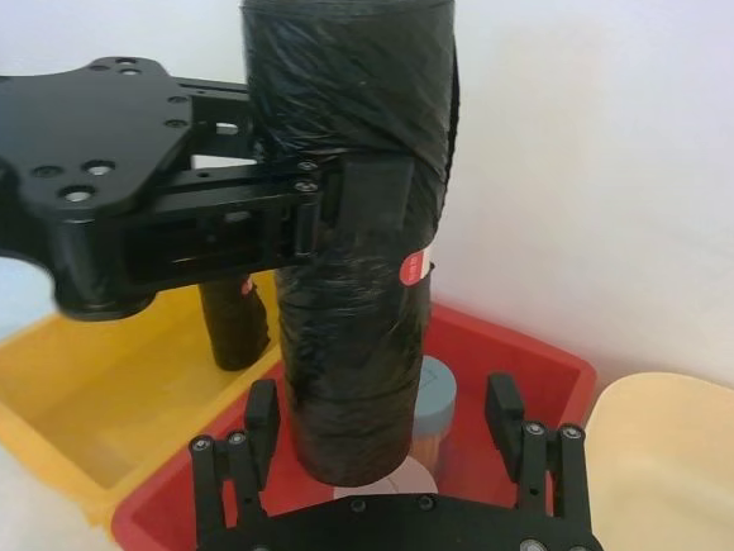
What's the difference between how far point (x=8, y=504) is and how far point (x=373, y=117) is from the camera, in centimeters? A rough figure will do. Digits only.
22

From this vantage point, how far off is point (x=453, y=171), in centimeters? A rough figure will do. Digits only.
36

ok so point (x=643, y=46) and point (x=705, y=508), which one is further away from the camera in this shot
point (x=705, y=508)

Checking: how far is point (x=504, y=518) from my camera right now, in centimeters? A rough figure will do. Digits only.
11

